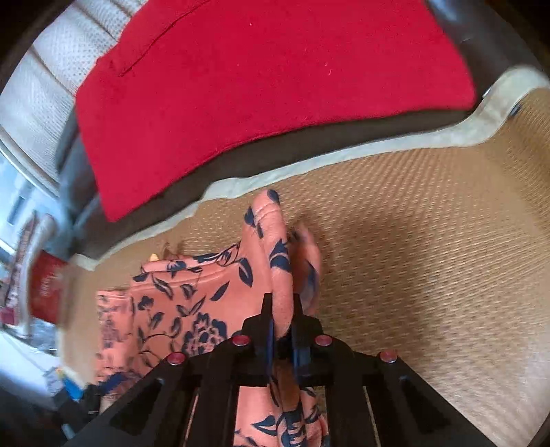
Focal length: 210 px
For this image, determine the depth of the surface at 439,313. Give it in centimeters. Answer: 12.8 centimeters
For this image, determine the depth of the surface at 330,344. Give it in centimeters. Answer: 7.6 centimeters
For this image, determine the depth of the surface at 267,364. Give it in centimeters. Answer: 7.0 centimeters
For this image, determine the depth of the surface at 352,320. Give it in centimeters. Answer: 16.2 centimeters
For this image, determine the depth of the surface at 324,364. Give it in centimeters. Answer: 6.9 centimeters
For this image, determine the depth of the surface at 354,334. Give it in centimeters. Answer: 15.4 centimeters
